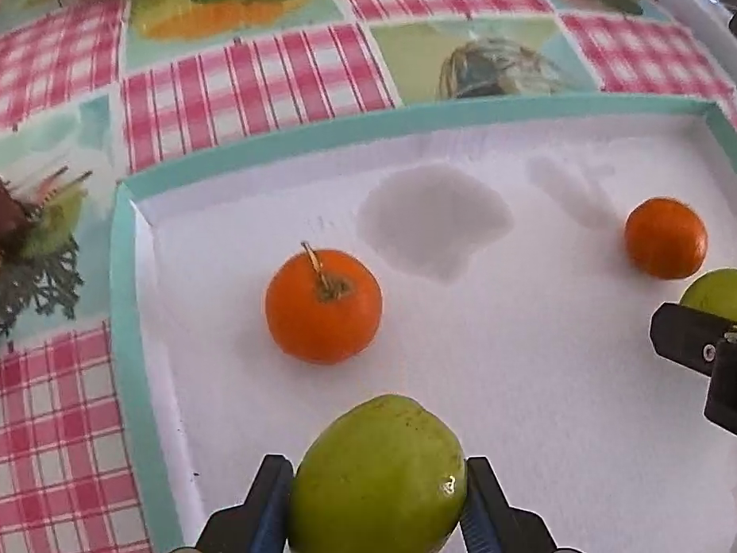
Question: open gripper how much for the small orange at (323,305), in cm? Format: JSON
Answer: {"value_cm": 3.5}

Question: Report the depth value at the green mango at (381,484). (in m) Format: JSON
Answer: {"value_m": 0.093}

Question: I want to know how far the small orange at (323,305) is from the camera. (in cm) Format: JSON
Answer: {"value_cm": 13.8}

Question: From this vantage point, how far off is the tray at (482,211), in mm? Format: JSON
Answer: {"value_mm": 186}

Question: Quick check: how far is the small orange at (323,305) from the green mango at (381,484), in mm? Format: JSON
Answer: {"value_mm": 61}

